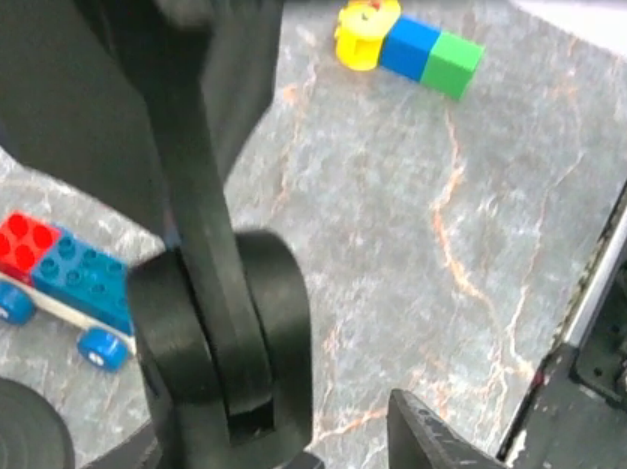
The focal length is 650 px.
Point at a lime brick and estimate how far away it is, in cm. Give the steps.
Pixel: (456, 54)
Edges: (440, 91), (462, 39)
Size in the image = √((462 − 440)² + (91 − 39)²) = 56 px
True size ≈ 4.4 cm
Depth = focal length × true size ÷ size in the image = 650 × 4.4 ÷ 56 = 51.1 cm
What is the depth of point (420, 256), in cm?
45.6
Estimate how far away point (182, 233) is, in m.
0.07
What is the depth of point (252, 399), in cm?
8.3
